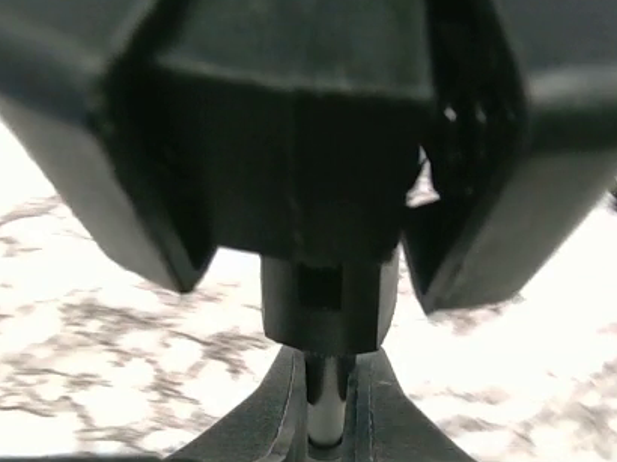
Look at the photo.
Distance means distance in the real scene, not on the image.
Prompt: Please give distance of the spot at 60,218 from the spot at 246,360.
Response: About 6 inches.

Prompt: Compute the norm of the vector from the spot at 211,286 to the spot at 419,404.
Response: The distance is about 6 inches.

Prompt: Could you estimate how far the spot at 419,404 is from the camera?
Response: Somewhere near 13 inches.

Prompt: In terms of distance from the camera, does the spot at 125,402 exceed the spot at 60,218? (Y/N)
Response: N

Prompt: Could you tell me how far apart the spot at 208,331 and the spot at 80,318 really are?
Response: Somewhere around 3 inches.

